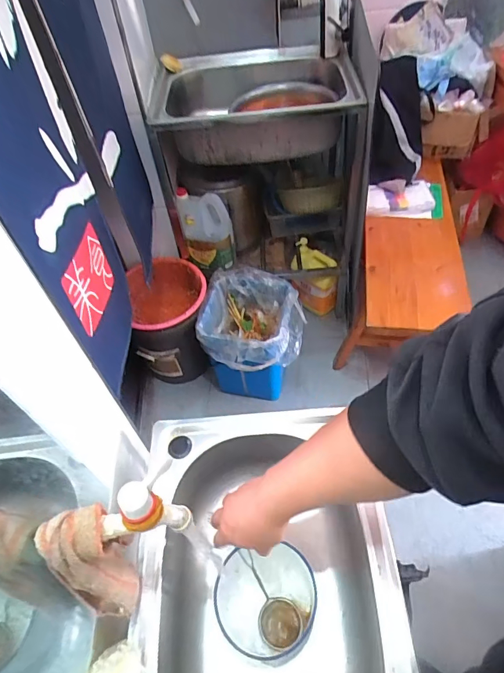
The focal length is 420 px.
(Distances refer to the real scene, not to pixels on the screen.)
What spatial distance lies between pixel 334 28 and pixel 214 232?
66.0 cm

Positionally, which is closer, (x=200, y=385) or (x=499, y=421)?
(x=499, y=421)

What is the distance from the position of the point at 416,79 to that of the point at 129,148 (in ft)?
3.307

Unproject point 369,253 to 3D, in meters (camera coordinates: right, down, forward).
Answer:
(0.422, -0.299, 1.515)

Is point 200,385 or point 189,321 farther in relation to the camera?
point 200,385

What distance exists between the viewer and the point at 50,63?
0.698 meters

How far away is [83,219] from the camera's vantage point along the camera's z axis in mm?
749

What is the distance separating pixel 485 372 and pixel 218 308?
1.113 metres

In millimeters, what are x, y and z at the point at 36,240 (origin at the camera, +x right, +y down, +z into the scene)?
(-310, -138, 609)

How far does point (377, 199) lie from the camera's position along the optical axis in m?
1.416

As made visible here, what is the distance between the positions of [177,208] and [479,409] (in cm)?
123.6

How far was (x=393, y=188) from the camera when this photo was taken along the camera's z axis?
1432 mm

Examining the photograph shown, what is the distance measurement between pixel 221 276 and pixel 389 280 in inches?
20.74

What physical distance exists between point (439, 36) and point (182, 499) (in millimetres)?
1674

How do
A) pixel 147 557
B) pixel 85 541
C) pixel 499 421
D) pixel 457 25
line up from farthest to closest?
pixel 457 25 > pixel 147 557 > pixel 85 541 > pixel 499 421

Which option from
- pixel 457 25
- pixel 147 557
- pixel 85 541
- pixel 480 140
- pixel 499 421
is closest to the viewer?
pixel 499 421

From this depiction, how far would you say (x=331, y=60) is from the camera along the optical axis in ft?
4.174

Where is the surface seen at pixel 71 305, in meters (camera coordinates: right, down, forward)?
(-0.301, -0.052, 0.702)

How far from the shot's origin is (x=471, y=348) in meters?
0.290

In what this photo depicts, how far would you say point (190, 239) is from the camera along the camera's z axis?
1405mm

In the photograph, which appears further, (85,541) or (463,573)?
(463,573)

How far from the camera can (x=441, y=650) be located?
1.051 m

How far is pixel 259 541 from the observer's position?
52.6 centimetres
